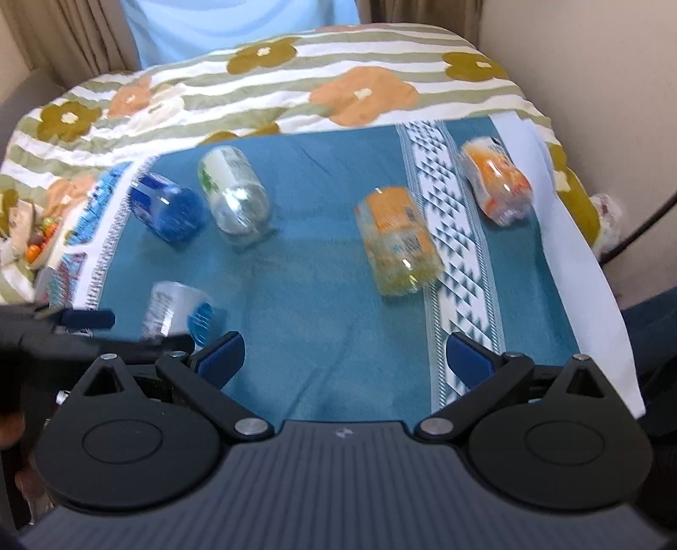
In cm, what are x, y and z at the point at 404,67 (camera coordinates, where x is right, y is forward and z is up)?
(18.8, 81.9, 58.4)

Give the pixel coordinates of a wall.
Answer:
[593,85]

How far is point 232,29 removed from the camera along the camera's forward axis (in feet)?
3.856

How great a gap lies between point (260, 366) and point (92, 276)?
0.966ft

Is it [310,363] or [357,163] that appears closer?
[310,363]

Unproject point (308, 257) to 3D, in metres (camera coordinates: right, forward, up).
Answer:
(-0.034, 0.317, 0.003)

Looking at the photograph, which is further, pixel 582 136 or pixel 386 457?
pixel 582 136

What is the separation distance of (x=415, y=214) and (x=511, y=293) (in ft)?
0.412

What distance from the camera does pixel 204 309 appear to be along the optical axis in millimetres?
262

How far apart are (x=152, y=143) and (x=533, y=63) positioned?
49.56 inches

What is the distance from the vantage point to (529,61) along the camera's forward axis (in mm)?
786

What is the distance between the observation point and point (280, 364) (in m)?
0.266

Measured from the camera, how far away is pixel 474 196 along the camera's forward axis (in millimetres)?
338

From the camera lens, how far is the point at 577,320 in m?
0.207

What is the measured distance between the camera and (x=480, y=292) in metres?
0.282

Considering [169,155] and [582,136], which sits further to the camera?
[582,136]

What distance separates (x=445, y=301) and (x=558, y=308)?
115 mm

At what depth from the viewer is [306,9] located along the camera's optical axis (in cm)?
115.0
